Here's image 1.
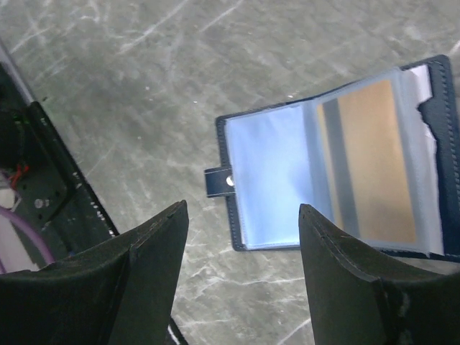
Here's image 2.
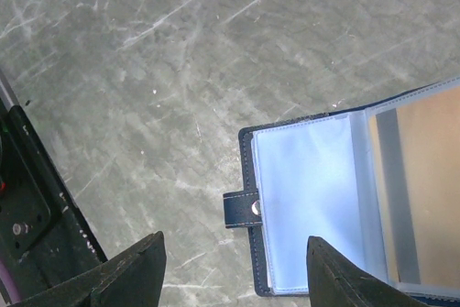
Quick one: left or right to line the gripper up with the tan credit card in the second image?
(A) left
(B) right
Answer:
B
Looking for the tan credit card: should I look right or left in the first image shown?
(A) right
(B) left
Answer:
A
